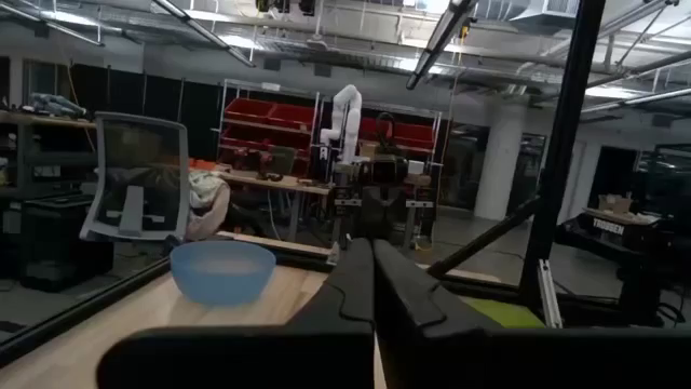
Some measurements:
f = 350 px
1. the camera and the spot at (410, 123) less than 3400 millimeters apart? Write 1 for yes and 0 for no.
0
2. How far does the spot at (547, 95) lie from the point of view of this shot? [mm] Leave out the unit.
4571
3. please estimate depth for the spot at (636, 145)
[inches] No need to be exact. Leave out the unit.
174
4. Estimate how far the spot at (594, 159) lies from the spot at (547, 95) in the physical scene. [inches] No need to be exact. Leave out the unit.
40
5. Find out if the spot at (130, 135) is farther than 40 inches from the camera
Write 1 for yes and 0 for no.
1
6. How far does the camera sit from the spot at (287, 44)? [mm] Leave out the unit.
4417
